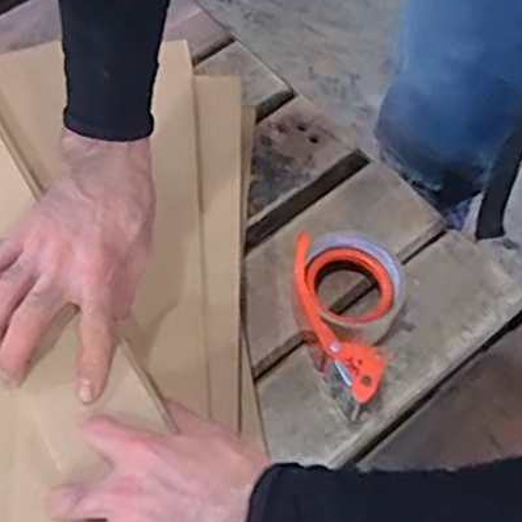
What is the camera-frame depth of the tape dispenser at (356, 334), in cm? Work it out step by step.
Edge pixels: (349, 233), (349, 420)
Physical span across the line of sight ≈ 15.0 cm
Apparent span = 420 - 233 = 187 px
Focal length ≈ 750 px
Distance from the camera = focal length · physical span / apparent span = 750 · 15.0 / 187 = 60.2 cm
